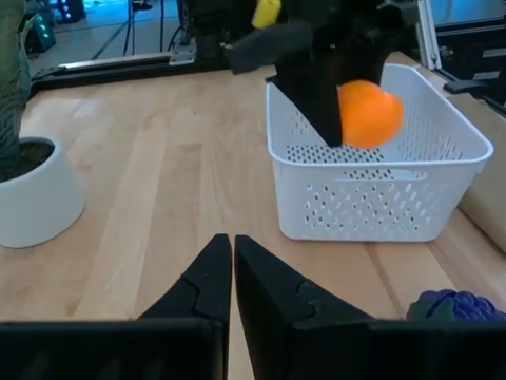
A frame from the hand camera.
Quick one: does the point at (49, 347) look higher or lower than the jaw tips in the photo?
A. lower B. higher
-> A.
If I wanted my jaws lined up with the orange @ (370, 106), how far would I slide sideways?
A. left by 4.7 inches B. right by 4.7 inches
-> B.
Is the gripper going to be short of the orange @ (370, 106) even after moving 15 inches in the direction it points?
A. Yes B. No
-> B.
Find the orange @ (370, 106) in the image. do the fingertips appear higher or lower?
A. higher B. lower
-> B.
